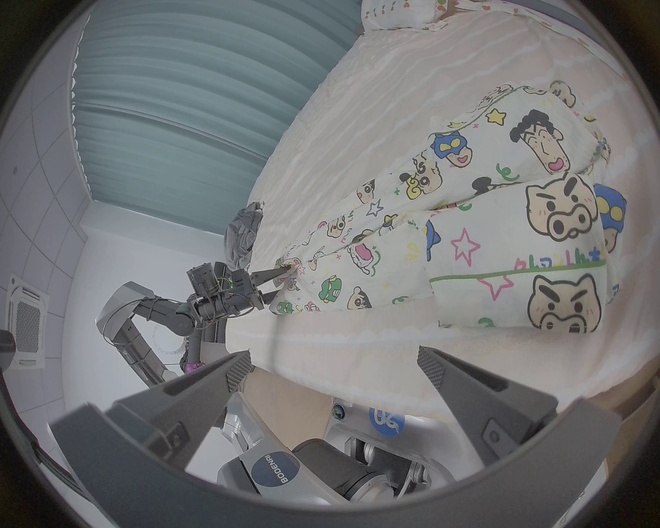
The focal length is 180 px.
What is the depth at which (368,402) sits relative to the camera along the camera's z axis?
7.67 inches

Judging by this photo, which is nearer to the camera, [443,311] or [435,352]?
[435,352]

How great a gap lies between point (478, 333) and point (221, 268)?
2.928m

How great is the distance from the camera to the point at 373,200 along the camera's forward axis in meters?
0.234

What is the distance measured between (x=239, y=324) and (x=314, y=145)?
2.741 ft

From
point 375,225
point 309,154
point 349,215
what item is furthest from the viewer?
point 309,154

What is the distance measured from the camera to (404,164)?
218mm

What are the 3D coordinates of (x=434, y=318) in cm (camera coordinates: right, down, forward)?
(10.4, 5.4, 15.6)

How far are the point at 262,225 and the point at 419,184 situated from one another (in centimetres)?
78.9

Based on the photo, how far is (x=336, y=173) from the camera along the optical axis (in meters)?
0.359

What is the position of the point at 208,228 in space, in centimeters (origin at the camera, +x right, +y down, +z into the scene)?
(-185.5, -55.5, 236.9)

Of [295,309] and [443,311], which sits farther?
[295,309]

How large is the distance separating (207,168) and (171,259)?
145.7cm

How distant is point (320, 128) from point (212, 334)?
270.9 centimetres

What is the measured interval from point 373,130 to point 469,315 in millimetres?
352

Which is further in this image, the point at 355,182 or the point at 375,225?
the point at 355,182

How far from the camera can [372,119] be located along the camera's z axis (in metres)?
0.301

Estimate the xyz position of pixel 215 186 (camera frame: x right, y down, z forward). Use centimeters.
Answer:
(-131.1, -89.5, 172.8)

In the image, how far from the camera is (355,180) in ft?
0.993

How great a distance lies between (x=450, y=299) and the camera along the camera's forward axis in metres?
0.122

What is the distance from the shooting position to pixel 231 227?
88.2 cm

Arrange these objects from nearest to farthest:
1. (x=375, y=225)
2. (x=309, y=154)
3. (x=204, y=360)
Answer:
(x=375, y=225) < (x=309, y=154) < (x=204, y=360)

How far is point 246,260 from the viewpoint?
0.849m
